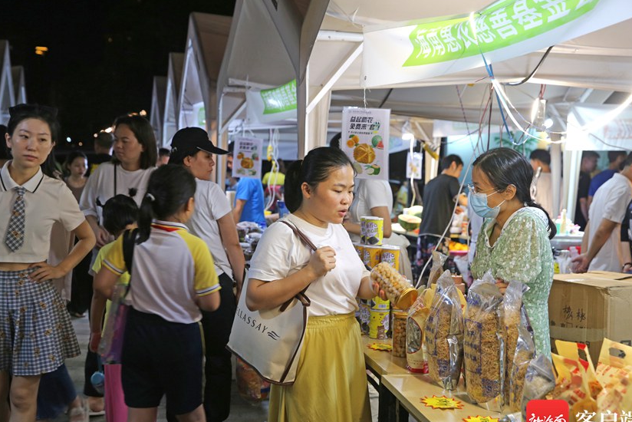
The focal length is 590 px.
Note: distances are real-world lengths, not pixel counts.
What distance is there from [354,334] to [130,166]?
2.10 metres

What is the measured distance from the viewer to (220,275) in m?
3.38

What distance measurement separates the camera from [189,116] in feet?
44.0

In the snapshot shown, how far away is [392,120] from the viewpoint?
9.91 m

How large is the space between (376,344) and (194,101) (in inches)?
448

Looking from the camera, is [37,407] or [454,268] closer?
[37,407]

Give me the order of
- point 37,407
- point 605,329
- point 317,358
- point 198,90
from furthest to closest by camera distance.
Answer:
point 198,90 → point 37,407 → point 605,329 → point 317,358

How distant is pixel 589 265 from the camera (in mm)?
5509

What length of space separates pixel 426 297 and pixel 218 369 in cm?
159

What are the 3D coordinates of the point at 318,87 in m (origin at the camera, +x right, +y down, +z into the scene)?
(0.02, -1.00, 4.77)

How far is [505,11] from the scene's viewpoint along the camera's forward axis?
10.4ft

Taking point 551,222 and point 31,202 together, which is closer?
point 31,202

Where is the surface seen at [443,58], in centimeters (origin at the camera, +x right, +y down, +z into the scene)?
(80, -95, 368)

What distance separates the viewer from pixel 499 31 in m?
3.21

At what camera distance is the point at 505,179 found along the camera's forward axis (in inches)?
97.4

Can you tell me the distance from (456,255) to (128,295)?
559 centimetres

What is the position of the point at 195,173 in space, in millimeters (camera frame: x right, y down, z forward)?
(-706, -217, 3436)

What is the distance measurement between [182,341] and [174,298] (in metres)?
0.20

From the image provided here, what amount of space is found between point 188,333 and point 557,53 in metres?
3.71

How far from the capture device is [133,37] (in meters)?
26.9

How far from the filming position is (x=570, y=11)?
2.71 metres

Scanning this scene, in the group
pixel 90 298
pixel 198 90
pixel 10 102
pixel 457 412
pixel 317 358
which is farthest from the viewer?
pixel 10 102
